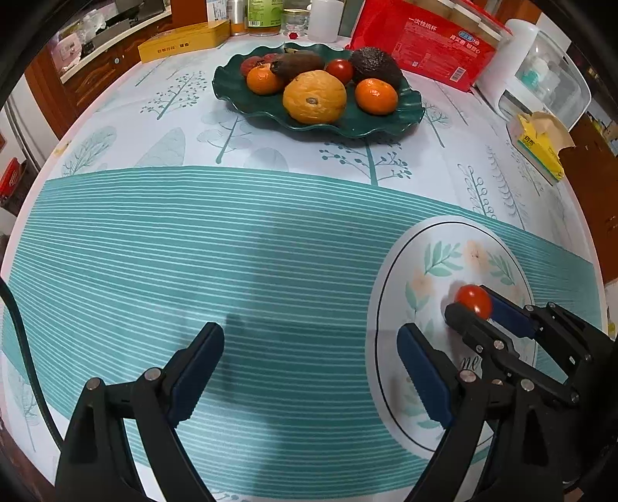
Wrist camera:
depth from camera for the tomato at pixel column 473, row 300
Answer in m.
It's 0.127 m away.
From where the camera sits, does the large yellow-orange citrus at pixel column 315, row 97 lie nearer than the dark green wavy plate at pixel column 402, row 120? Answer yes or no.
Yes
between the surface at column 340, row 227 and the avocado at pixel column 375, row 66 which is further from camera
That would be the avocado at pixel column 375, row 66.
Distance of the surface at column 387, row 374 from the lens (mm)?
I'd say 128 mm.
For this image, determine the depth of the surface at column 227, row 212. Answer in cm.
Around 15.5 cm.
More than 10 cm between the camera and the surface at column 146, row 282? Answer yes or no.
Yes
